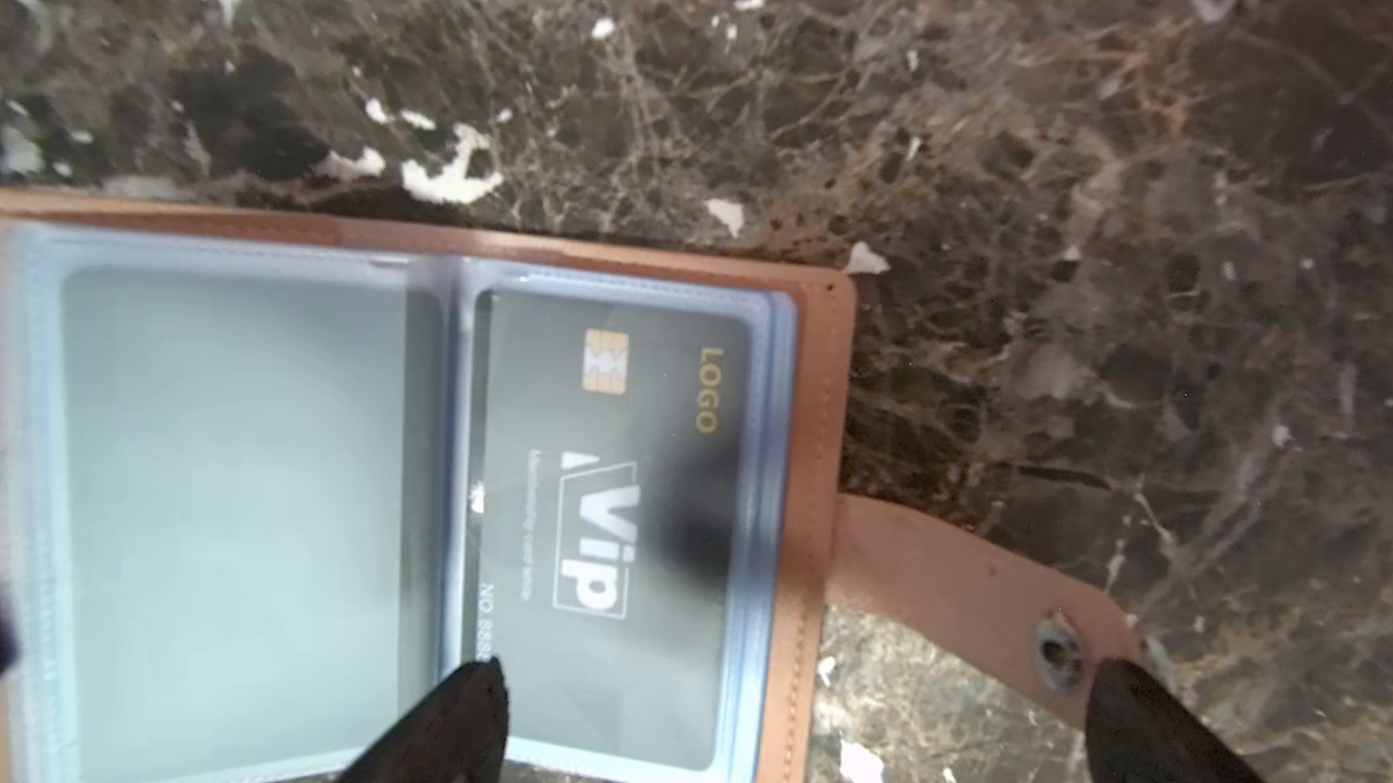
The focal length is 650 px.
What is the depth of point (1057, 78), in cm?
11.9
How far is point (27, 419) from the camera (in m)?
0.103
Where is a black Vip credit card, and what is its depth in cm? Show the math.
Position in the image: (608, 390)
Opposite edges: (579, 748), (615, 304)
Size in pixels = √((615 − 579)² + (748 − 304)²) = 445 px
True size ≈ 8.5 cm
Distance from the camera = focal length × true size ÷ size in pixels = 650 × 8.5 ÷ 445 = 12.4 cm
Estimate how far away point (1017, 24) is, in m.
0.119
